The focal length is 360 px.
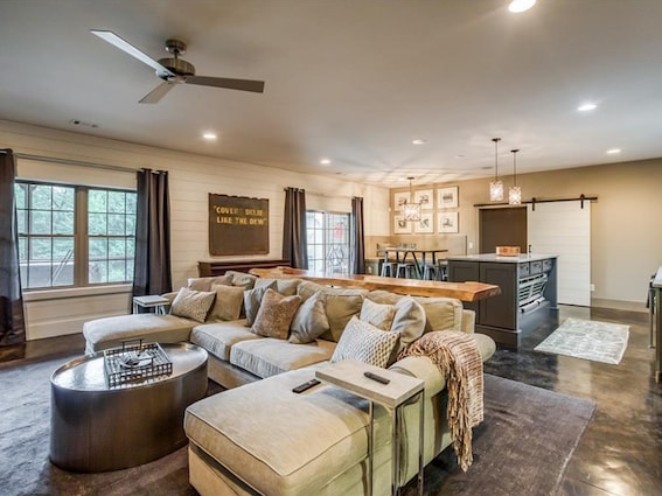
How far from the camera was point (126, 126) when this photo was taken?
4.64 metres

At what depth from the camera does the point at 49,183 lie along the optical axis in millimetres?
4894

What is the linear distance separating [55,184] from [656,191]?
32.0 ft

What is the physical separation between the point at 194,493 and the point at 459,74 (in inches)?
141

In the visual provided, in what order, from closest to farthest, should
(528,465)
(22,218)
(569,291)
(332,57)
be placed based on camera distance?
1. (528,465)
2. (332,57)
3. (22,218)
4. (569,291)

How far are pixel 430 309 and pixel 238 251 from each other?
15.8 ft

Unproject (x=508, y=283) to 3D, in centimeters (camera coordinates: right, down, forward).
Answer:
(226, 45, 453)

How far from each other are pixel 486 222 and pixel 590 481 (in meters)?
7.23

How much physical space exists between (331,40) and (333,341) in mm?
2337

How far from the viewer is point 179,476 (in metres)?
2.01

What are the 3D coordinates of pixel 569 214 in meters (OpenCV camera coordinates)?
(4.88, -0.69, 7.25)

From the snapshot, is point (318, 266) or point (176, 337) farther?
point (318, 266)

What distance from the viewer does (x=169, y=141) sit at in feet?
17.5

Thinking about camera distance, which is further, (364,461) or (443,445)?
(443,445)

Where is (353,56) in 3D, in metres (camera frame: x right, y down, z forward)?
(0.18, -1.53, 2.86)

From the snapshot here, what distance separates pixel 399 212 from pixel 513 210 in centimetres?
283

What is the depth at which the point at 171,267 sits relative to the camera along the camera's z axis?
18.8ft

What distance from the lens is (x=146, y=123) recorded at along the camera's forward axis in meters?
4.50

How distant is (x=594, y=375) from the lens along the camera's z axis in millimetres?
3463

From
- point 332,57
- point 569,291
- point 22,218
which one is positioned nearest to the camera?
point 332,57

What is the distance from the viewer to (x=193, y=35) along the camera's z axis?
8.50 ft

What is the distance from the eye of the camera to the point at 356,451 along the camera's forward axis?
1.52 m

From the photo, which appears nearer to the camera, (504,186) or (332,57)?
(332,57)
